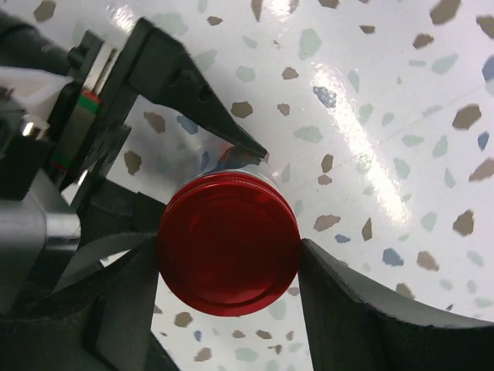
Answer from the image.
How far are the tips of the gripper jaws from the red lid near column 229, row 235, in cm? 1.3
